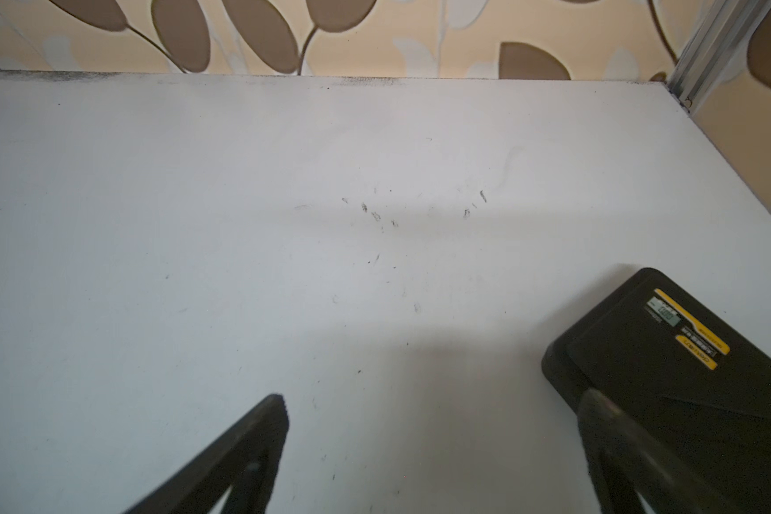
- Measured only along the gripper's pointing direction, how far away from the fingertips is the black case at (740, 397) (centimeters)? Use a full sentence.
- The along-axis distance from the fingertips to the black case at (740, 397) works out to 3.5 cm.
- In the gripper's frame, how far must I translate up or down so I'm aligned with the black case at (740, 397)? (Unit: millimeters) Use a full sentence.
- The up/down move of the end effector in its own frame that lines it up with the black case at (740, 397) is 37 mm down.
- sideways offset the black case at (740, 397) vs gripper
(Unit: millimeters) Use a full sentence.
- The lateral offset of the black case at (740, 397) from the gripper fingertips is 149 mm to the right.
